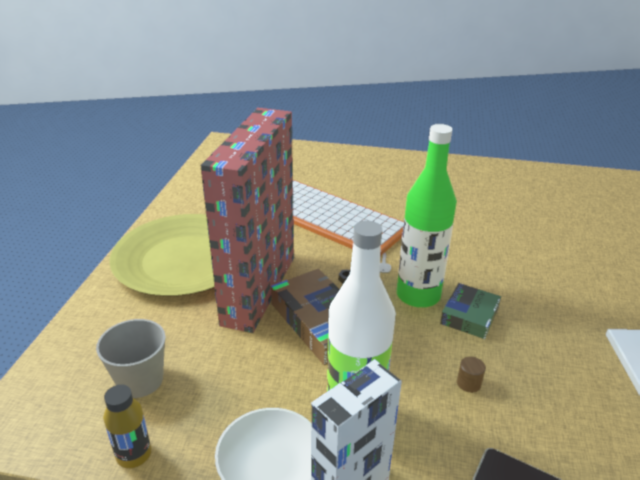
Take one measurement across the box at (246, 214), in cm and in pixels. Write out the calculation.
Physical size ≈ 32.4 cm
Endpoints: (245, 120), (249, 332)
Size in pixels = sqrt((249 - 245)^2 + (332 - 120)^2) = 212 px
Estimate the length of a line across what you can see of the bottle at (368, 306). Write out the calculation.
Physical size ≈ 7.0 cm
Endpoints: (331, 305), (393, 307)
Size in pixels = sqrt((393 - 331)^2 + (307 - 305)^2) = 62 px
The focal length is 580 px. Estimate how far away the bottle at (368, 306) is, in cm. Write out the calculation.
Distance = focal length * physical size / size in pixels = 580 * 7.0 / 62 = 65.5 cm
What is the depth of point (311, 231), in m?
1.138
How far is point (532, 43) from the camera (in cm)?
422.2
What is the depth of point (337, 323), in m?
0.647
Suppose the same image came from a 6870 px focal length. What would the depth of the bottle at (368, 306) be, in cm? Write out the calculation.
Distance = focal length * physical size / size in pixels = 6870 * 7.0 / 62 = 775.6 cm
